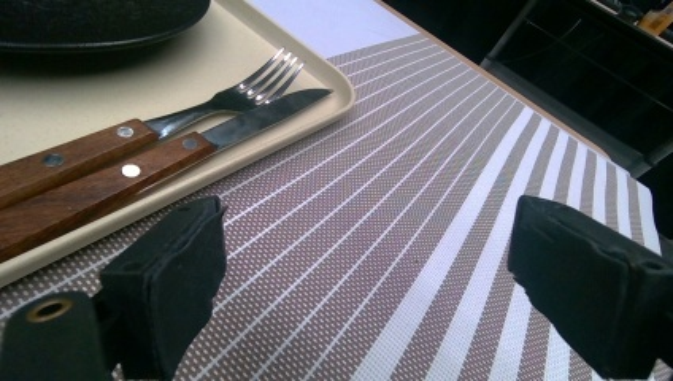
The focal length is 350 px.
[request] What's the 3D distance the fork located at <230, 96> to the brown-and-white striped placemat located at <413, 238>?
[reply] 5.0 inches
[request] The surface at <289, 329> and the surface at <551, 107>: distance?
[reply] 69.0 inches
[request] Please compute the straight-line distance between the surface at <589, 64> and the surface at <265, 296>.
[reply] 72.6 inches
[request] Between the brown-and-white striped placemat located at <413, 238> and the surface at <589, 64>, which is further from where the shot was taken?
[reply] The surface at <589, 64>
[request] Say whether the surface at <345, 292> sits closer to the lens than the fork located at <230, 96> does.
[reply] Yes
